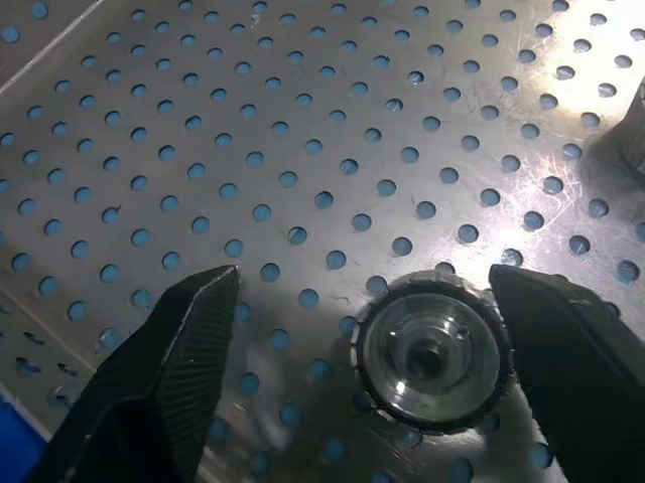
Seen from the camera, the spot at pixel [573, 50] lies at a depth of 140 mm.
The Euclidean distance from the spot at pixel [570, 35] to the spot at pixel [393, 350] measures 133 mm.
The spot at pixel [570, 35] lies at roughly 142 mm from the camera.
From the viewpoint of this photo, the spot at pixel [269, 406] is 105 mm away.
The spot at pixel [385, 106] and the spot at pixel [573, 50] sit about 72 mm from each other.
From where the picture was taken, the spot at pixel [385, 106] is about 134 mm away.
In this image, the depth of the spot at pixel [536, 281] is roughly 82 mm.
